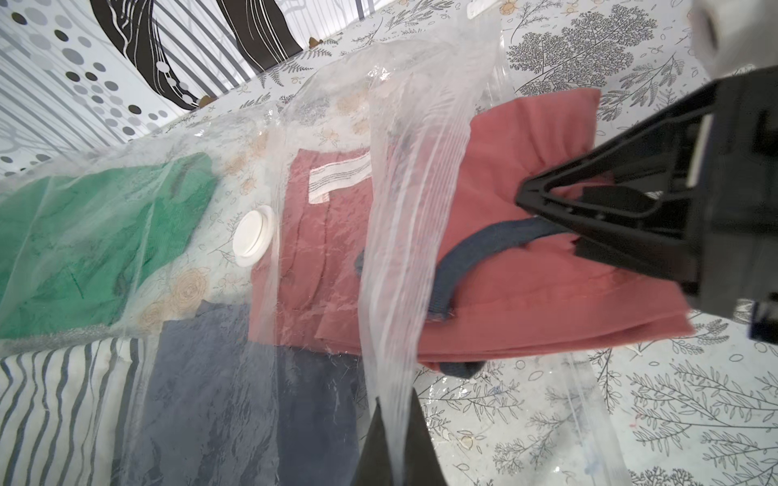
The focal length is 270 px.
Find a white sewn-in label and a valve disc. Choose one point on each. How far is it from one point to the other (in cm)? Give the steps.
White sewn-in label: at (339, 177), depth ≈ 25.3 cm
Valve disc: at (253, 236), depth ≈ 23.5 cm
Gap across the image ≈ 8.8 cm
Depth gap = 25.3 - 23.5 = 1.8 cm
Straight-line distance = sqrt(gap across the image^2 + depth gap^2) = sqrt(8.8^2 + 1.8^2) = 9.0 cm
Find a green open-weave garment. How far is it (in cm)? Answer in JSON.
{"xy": [85, 236], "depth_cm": 28.4}
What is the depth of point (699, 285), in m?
0.090
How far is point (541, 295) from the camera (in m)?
0.127
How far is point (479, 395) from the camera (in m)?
0.193
